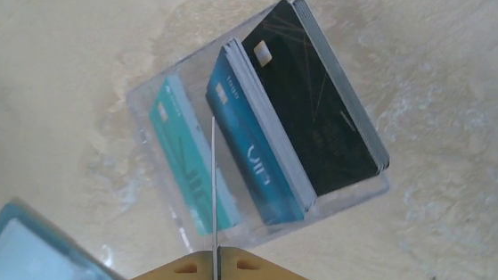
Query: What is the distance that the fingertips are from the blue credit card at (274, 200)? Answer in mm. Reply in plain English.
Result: The fingertips are 85 mm from the blue credit card at (274, 200).
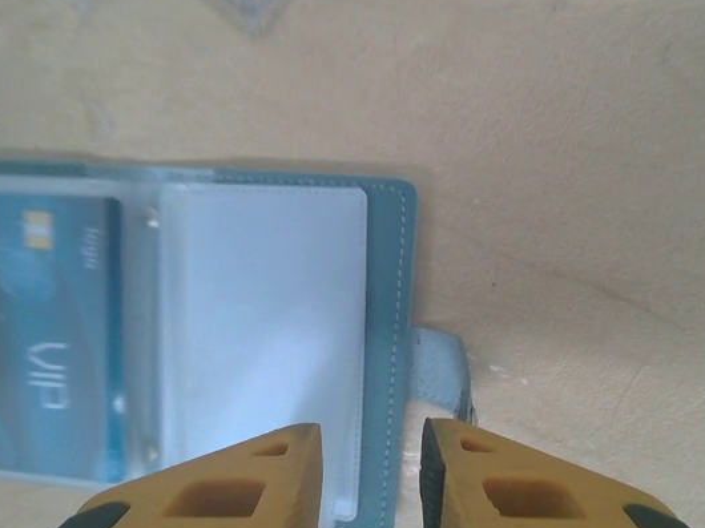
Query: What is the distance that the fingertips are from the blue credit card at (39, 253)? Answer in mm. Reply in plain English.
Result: The fingertips are 120 mm from the blue credit card.
